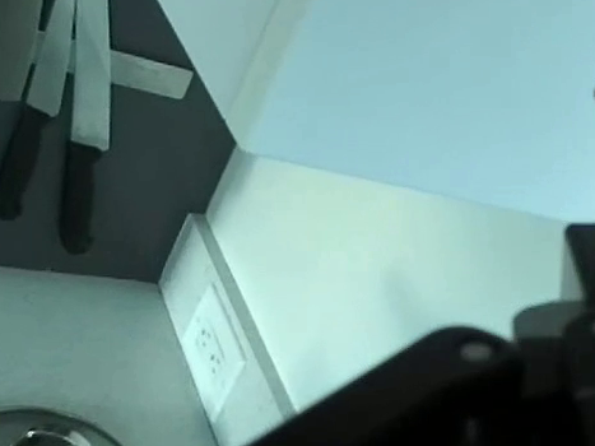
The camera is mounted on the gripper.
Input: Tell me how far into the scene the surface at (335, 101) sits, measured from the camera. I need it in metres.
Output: Around 0.300 metres.
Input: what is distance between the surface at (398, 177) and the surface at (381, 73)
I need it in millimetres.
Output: Around 46 millimetres.
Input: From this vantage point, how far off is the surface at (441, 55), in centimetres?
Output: Around 30.1 centimetres.
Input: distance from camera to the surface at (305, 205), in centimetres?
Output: Around 91.1 centimetres.
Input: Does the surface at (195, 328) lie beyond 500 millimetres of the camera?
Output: Yes.
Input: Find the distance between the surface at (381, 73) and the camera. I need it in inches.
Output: Around 11.7 inches.
